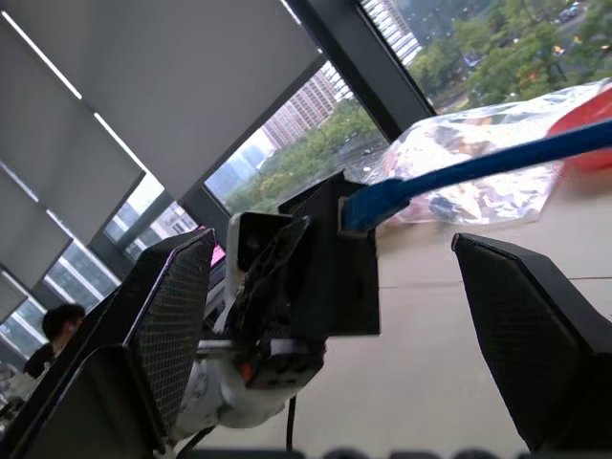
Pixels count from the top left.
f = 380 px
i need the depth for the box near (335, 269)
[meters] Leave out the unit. 0.142
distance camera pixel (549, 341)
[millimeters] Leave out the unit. 65
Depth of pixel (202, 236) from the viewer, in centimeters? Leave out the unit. 9.5
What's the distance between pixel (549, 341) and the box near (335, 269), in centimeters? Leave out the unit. 8.3
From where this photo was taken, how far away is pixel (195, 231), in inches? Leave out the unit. 3.9
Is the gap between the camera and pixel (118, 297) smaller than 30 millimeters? No.
